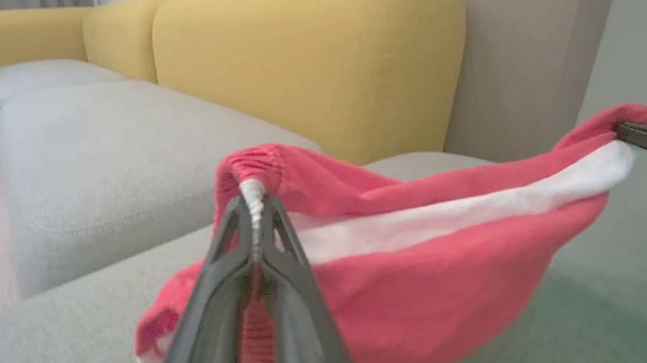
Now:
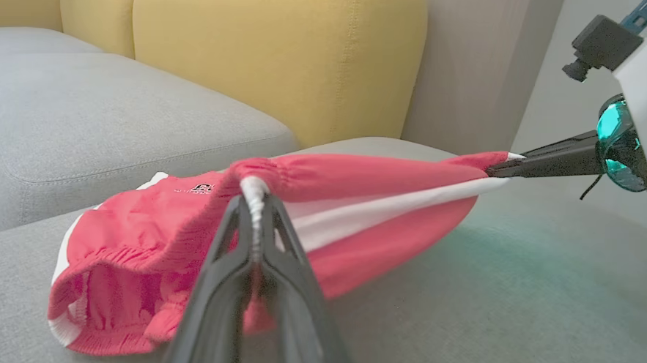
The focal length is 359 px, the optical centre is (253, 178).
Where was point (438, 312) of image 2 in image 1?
out of view
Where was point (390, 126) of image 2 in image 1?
[432, 138]
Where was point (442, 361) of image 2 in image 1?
out of view
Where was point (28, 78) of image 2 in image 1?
[52, 115]
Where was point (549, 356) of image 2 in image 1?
out of view
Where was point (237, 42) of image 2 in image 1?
[260, 59]
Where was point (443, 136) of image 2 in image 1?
[492, 142]
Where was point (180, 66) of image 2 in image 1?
[203, 87]
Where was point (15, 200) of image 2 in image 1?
[39, 254]
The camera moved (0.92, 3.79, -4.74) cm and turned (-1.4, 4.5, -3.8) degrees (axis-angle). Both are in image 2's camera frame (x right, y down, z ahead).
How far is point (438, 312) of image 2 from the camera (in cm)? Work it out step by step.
In image 1: out of view, so can't triangulate
Estimated depth ≈ 26.7 cm
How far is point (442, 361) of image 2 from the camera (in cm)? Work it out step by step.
In image 1: out of view, so can't triangulate
Estimated depth ≈ 22.9 cm
